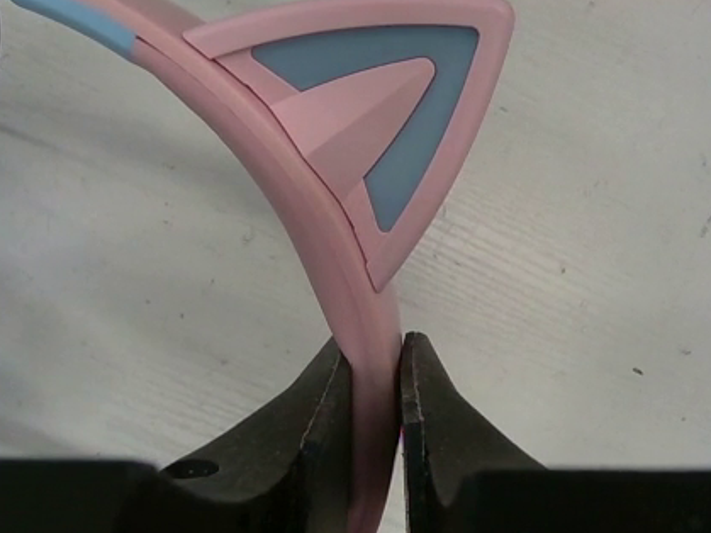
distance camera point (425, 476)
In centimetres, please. Around 7.5 centimetres.
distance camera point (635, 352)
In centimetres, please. Around 26.1 centimetres.
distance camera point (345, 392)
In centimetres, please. Around 11.4 centimetres.
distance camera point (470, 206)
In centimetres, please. Around 26.2 centimetres.
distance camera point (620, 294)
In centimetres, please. Around 26.1 centimetres.
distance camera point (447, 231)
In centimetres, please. Around 26.2 centimetres.
